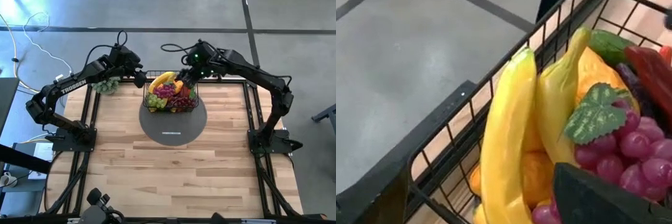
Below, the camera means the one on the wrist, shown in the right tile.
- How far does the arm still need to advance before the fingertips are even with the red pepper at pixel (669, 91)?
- 15.6 centimeters.
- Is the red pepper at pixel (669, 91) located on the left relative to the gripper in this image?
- Nope.
